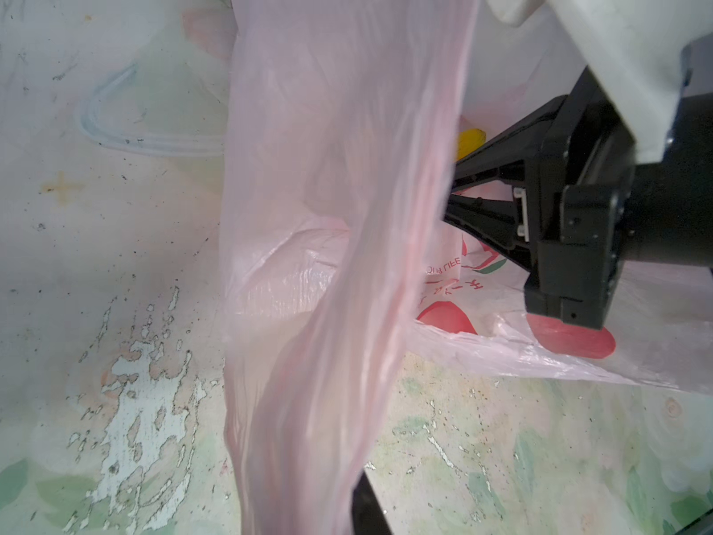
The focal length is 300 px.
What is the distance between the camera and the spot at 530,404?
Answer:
0.319 m.
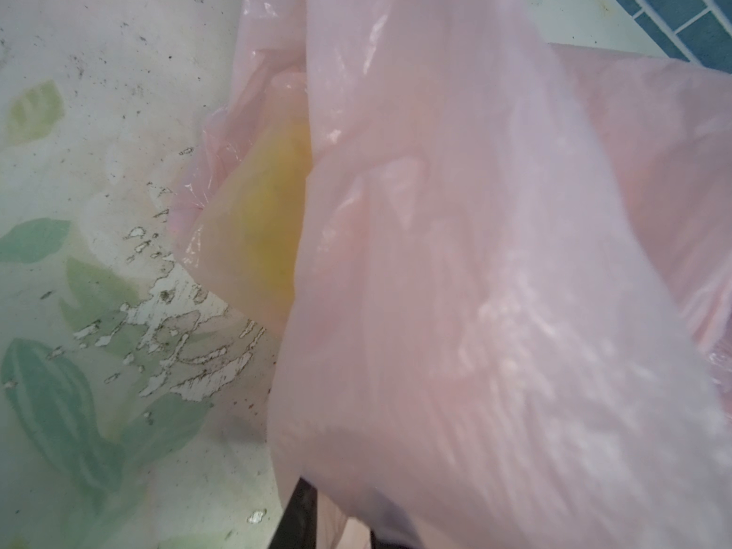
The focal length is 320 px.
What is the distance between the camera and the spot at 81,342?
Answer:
0.120 m.
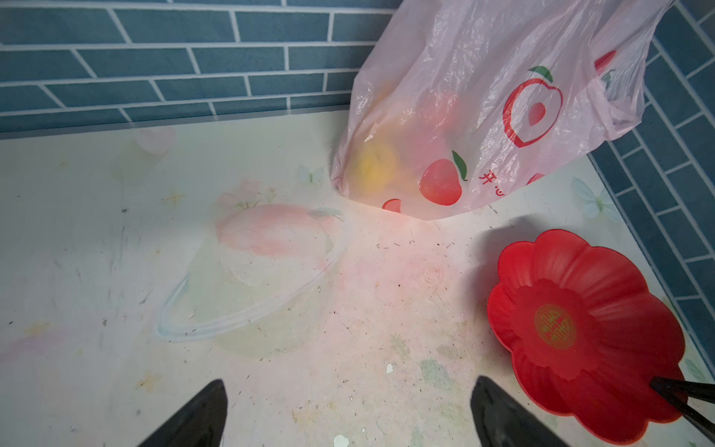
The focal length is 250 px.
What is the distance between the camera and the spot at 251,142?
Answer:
0.401 m.
